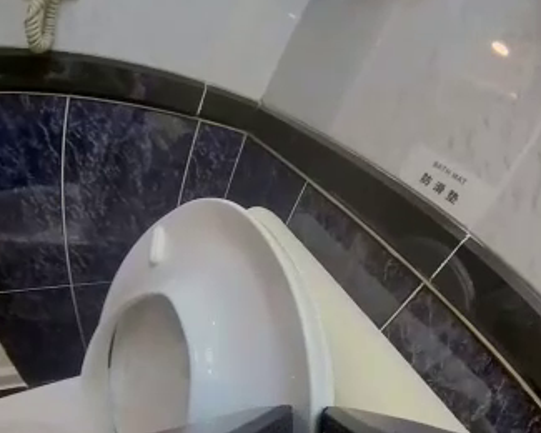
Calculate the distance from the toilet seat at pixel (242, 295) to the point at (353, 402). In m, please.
0.152 m
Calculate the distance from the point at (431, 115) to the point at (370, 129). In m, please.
0.080 m
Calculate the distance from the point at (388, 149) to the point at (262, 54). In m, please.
0.334 m
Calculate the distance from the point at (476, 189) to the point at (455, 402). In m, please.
0.226 m
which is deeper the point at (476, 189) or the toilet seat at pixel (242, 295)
the point at (476, 189)
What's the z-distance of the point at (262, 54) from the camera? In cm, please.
47.0 cm
